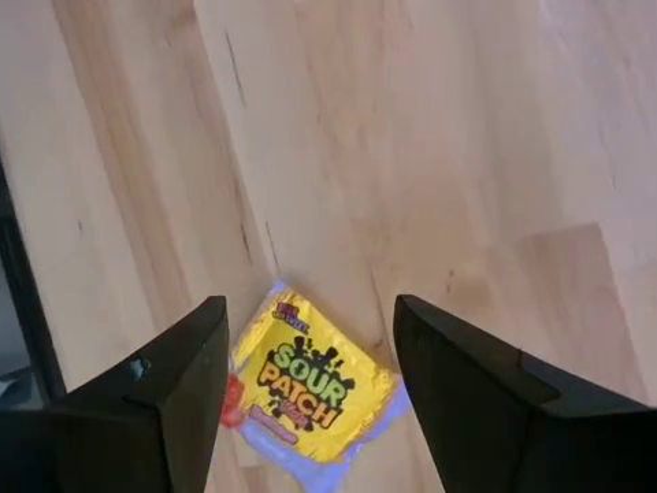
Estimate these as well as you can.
Tell me how far into the scene the yellow packet sits, measured from the camera. No need to be exact.
Answer:
192 millimetres
Up or down relative to the camera picture to get the arm pointing at the yellow packet?
Answer:
down
